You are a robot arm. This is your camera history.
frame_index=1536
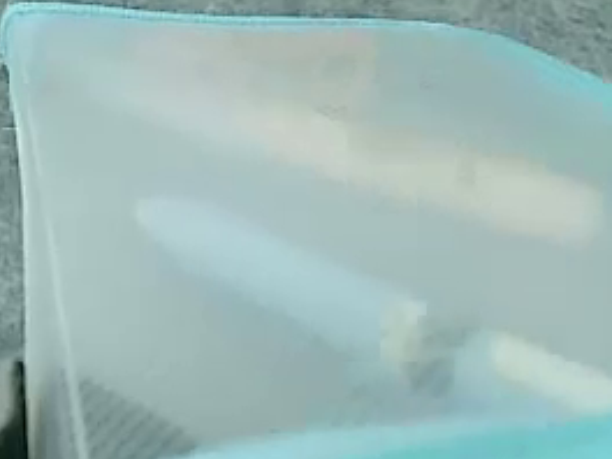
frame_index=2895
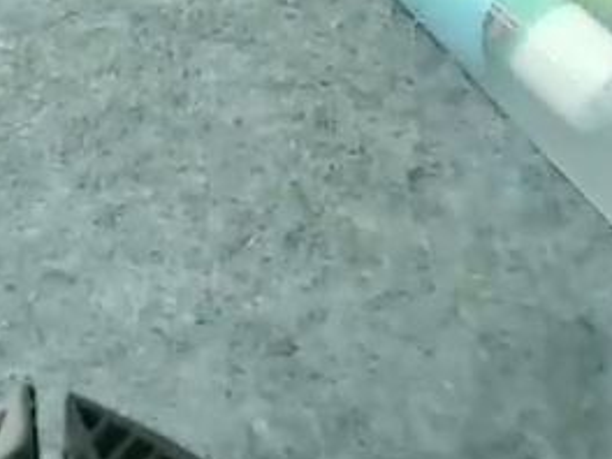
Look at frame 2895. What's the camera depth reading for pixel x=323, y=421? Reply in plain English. It's about 0.187 meters away.
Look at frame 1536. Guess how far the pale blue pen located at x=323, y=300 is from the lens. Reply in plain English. That's 0.210 meters.
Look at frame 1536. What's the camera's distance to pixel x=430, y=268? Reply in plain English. Roughly 0.223 meters from the viewpoint.
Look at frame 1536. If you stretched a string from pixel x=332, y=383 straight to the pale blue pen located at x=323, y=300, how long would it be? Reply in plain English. I get 0.020 meters.
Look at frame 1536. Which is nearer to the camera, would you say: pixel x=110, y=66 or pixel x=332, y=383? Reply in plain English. That would be pixel x=332, y=383.
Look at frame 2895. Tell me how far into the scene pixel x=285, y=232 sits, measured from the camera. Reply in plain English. Its depth is about 0.208 meters.
